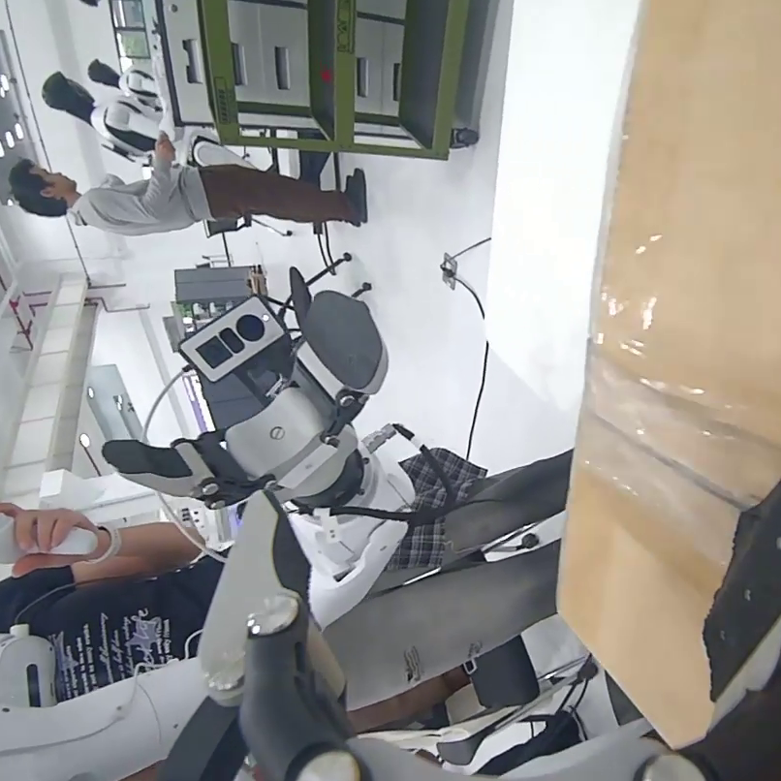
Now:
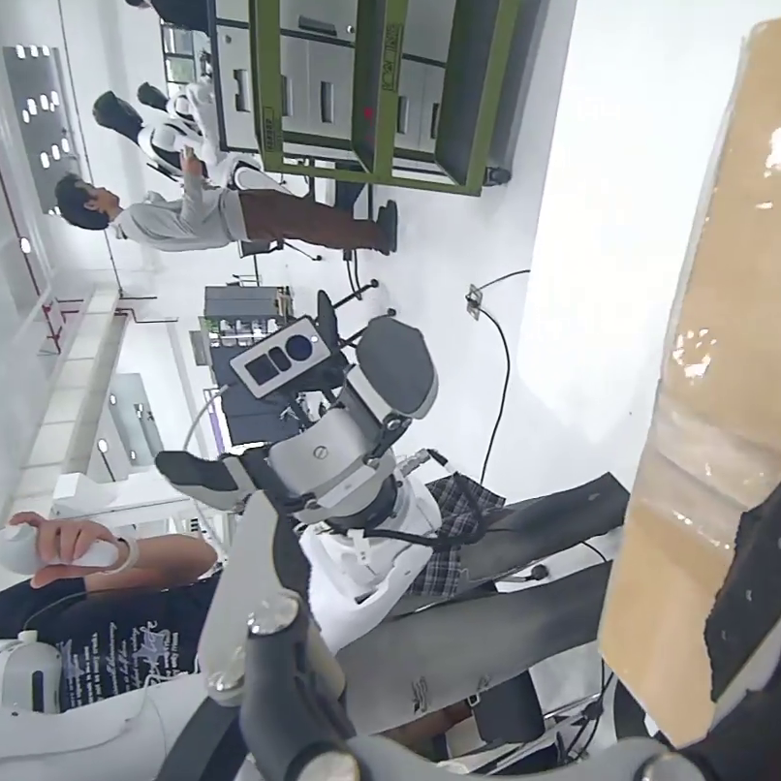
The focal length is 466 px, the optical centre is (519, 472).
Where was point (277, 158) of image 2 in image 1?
[233, 130]
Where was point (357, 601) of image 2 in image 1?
[336, 579]
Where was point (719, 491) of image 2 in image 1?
[655, 451]
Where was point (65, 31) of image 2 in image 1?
[10, 12]
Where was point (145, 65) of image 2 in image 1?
[95, 41]
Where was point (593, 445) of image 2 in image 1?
[563, 411]
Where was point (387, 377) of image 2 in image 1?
[336, 353]
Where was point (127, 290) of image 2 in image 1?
[95, 278]
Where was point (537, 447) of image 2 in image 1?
[521, 417]
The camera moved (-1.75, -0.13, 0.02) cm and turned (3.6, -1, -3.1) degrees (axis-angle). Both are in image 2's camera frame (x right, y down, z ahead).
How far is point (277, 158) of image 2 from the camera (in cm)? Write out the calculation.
In image 1: (233, 130)
Lens distortion: too large to triangulate
Depth ~ 129.6 cm
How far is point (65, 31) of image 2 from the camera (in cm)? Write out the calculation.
In image 1: (10, 12)
Lens distortion: too large to triangulate
Depth ~ 341.5 cm
